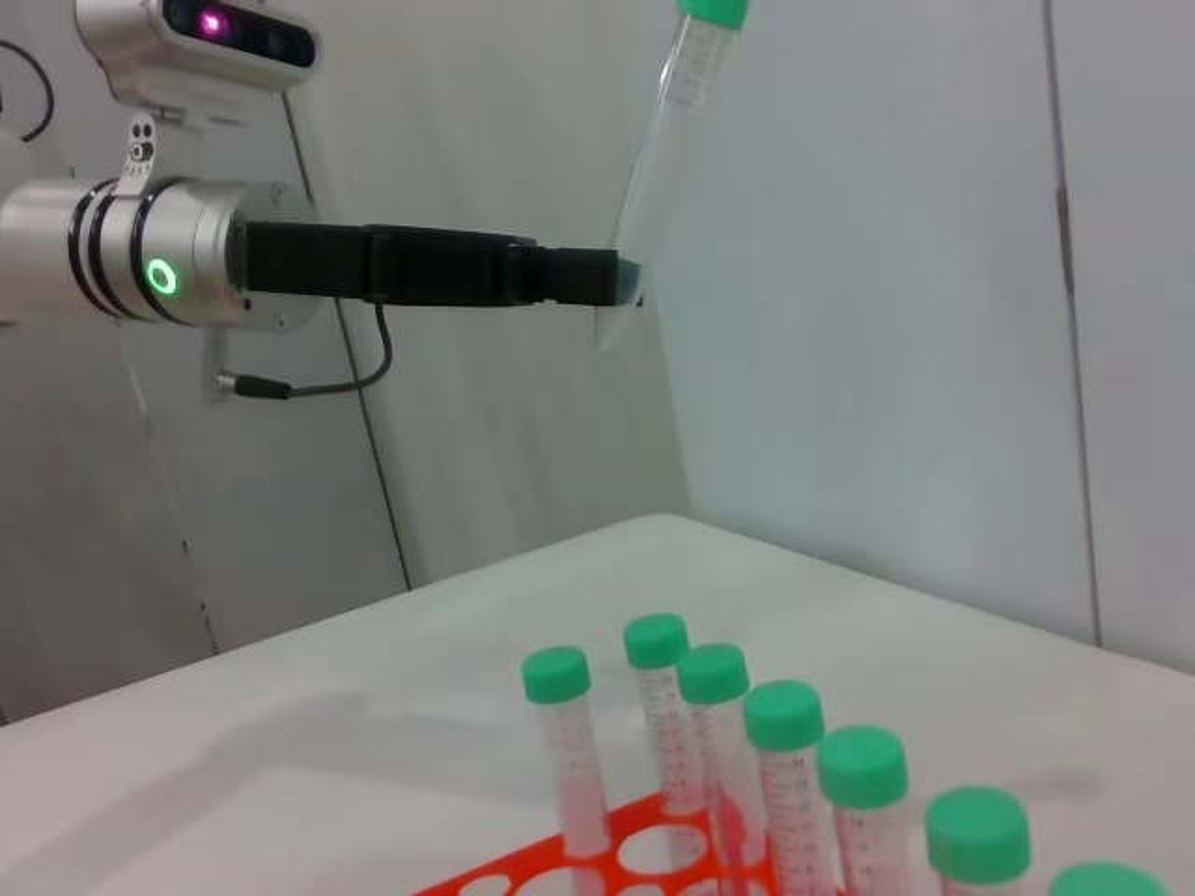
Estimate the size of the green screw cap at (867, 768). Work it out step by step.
Physical size ≈ 2.1 cm
Edges: (818, 768), (906, 768)
Size in pixels = 906 - 818 = 88 px
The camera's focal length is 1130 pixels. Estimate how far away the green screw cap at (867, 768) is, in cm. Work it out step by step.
Distance = focal length × physical size / size in pixels = 1130 × 2.1 / 88 = 27.0 cm
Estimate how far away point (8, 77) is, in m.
1.887
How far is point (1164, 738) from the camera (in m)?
0.495
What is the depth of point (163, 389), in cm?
208.8
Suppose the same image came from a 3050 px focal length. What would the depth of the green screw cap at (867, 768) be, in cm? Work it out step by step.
Distance = focal length × physical size / size in pixels = 3050 × 2.1 / 88 = 72.8 cm
